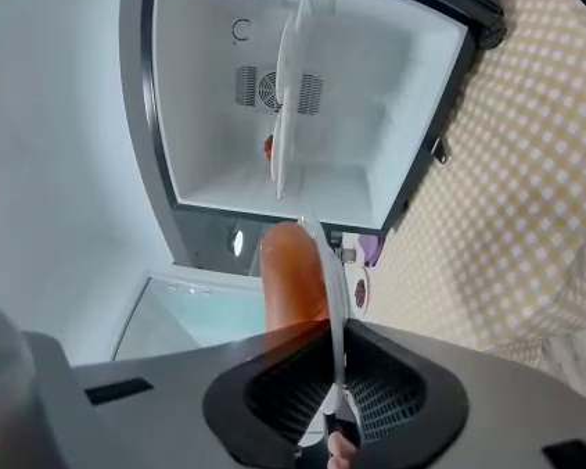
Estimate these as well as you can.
camera depth of pixel column 380, row 53	29.0 cm
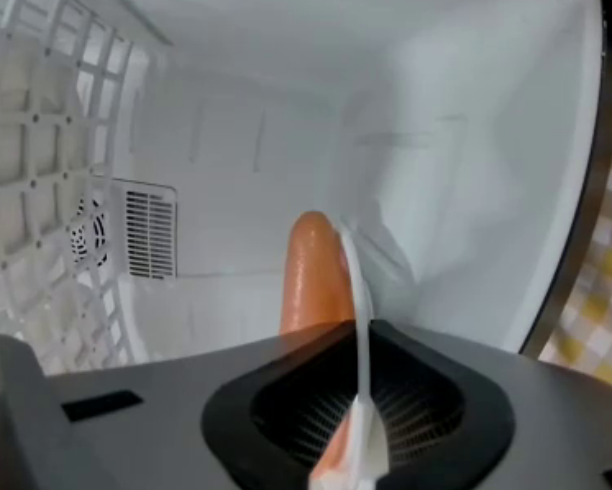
camera depth of pixel column 302, row 259	11.9 cm
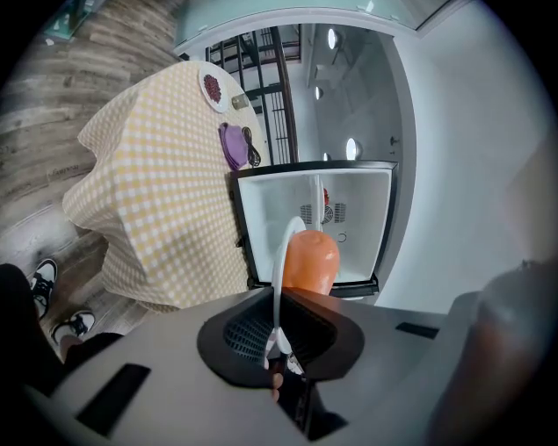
camera depth of pixel column 156, row 219	14.1 cm
